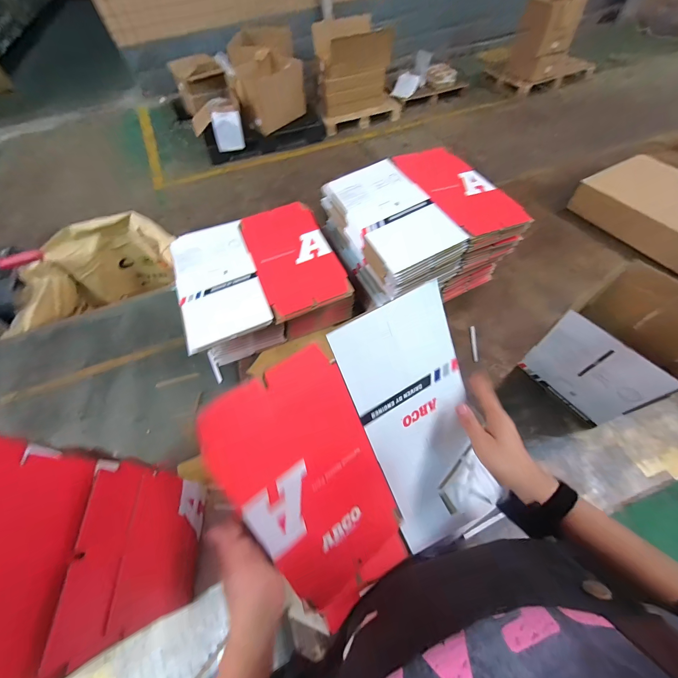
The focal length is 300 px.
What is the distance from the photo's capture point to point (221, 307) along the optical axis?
610 mm

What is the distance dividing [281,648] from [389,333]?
0.49 metres

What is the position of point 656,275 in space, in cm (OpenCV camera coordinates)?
(54.2, -10.9, 51.0)

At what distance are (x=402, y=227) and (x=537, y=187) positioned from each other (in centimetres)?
64.1

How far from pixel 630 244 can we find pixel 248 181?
7.249 ft

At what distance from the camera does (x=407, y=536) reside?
461 mm

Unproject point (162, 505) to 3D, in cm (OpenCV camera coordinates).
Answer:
(-24.7, 23.3, 42.0)

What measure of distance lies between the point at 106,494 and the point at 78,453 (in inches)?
2.08

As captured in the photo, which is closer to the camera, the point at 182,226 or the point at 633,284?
the point at 633,284

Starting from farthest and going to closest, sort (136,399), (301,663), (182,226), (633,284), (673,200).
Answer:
(182,226), (673,200), (136,399), (633,284), (301,663)

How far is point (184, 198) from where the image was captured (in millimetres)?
2345

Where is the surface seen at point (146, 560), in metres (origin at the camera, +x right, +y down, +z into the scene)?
(-0.242, 0.279, 0.378)

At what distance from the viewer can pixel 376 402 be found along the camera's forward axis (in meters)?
0.40

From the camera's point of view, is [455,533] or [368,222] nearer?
[455,533]

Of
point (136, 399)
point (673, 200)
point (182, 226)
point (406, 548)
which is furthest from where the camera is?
point (182, 226)

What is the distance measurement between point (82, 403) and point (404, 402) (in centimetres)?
72.0

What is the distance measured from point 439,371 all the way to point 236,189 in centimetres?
231.5

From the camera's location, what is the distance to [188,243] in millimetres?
714

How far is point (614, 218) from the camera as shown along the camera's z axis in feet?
2.63

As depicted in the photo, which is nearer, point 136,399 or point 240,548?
point 240,548

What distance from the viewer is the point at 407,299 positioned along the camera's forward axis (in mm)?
387

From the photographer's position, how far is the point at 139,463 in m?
0.39

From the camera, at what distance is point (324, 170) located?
2179 mm
